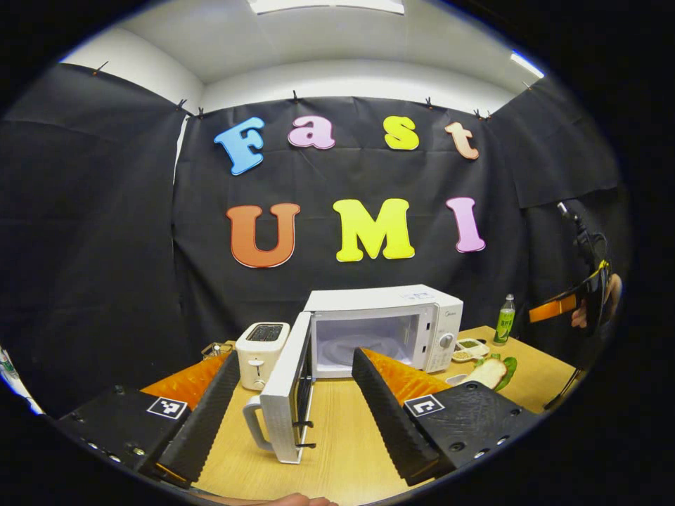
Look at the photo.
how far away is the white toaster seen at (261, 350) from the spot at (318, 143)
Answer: It's about 96.7 cm.
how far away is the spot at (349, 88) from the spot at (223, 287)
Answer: It's about 137.8 cm.
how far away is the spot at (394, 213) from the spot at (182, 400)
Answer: It's about 96.0 cm.
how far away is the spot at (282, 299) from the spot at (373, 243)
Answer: It's about 44.9 cm.
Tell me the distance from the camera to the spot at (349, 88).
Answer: Around 97.4 cm.
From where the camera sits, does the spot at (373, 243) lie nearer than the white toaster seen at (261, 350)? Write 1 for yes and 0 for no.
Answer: 0
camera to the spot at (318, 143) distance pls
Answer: About 92.8 cm.
